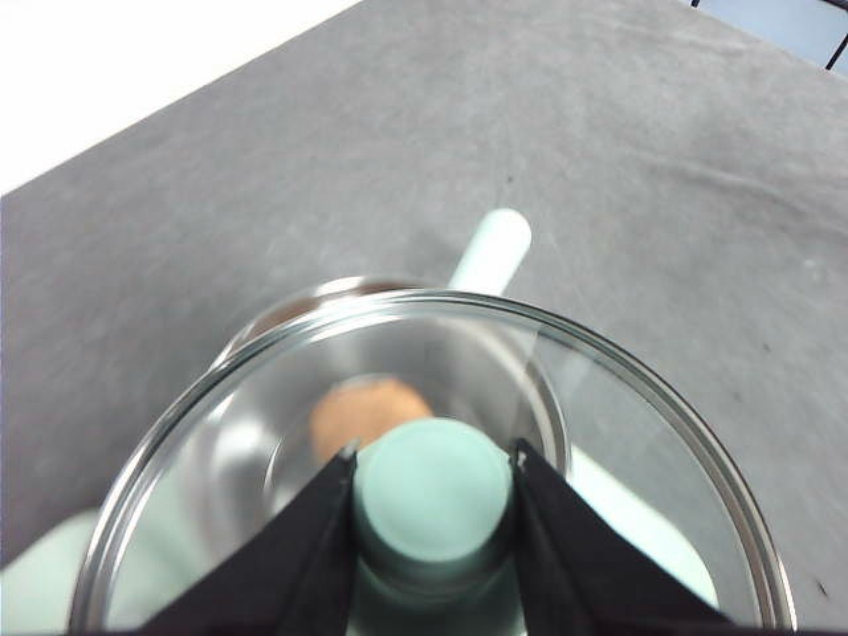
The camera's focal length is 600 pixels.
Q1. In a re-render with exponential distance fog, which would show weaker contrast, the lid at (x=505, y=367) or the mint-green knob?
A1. the lid

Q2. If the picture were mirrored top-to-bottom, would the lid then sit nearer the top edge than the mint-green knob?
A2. no

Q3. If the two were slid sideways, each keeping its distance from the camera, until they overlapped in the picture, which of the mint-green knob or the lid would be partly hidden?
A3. the lid

